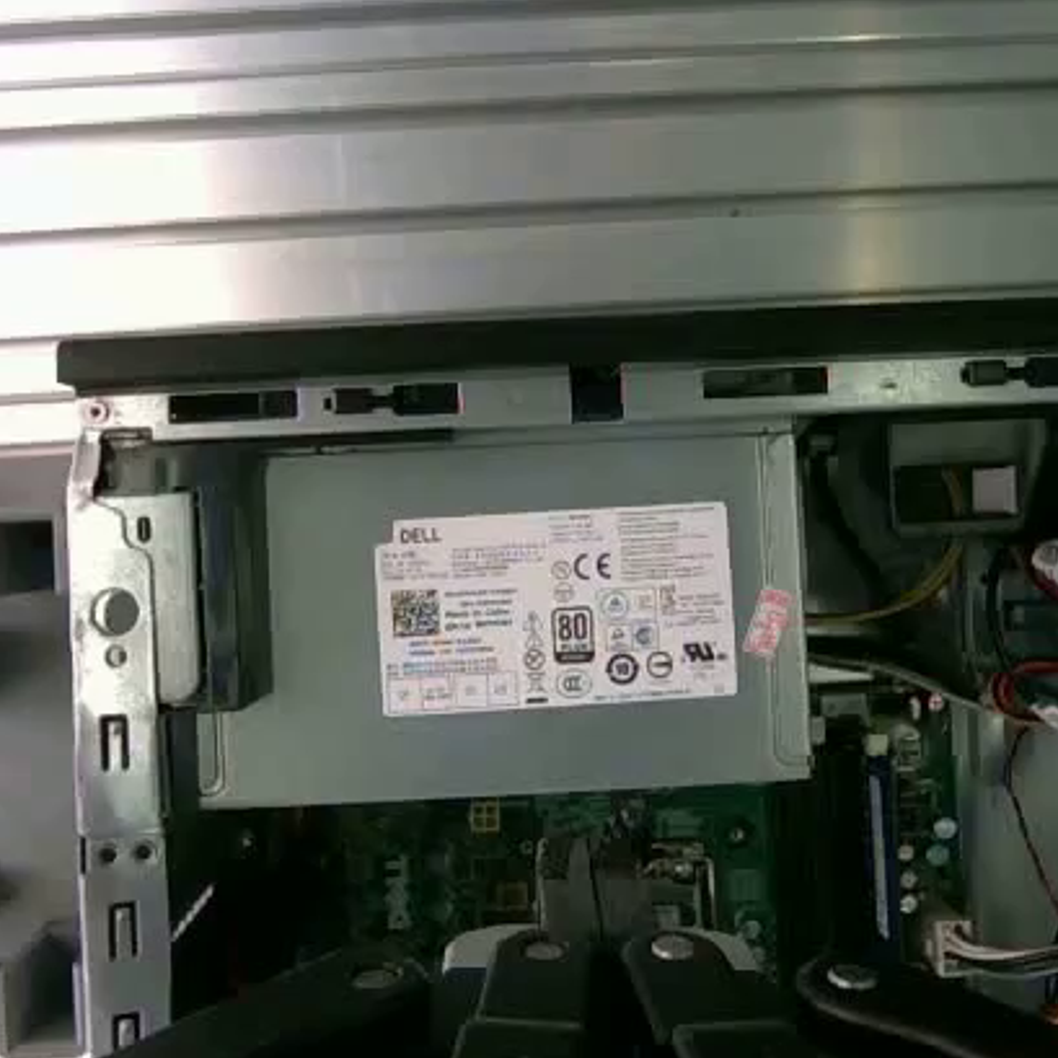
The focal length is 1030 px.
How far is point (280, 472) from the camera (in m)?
0.222
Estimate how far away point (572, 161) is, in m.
0.383
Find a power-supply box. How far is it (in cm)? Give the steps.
Pixel: (516, 624)
Opposite edges: (267, 628), (756, 604)
Size in pixels = sqrt((756 - 267)^2 + (628 - 604)^2) = 490 px
Physical size ≈ 10.6 cm
Distance = focal length * physical size / size in pixels = 1030 * 10.6 / 490 = 22.3 cm
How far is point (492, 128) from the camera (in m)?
0.383
